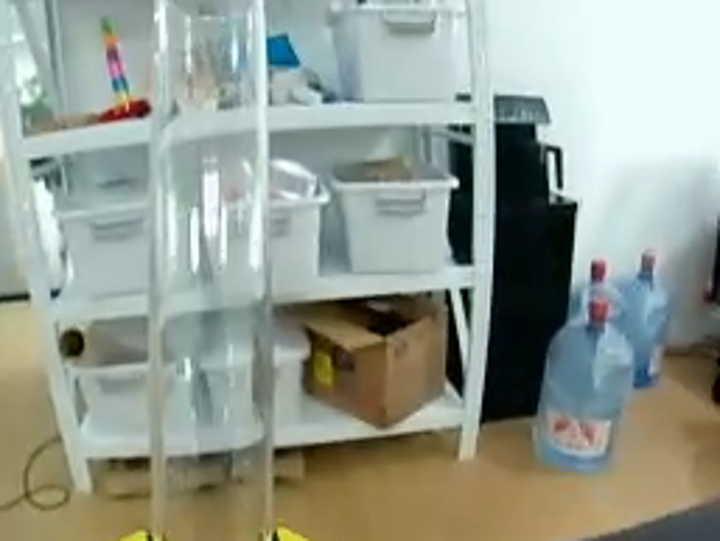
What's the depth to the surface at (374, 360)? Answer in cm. 152.2 centimeters
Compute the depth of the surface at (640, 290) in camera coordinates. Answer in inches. 78.0 inches
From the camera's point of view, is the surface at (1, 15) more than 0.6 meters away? yes
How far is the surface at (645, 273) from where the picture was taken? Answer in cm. 201.8 centimeters
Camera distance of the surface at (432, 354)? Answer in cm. 165.9 centimeters
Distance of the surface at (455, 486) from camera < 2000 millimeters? yes
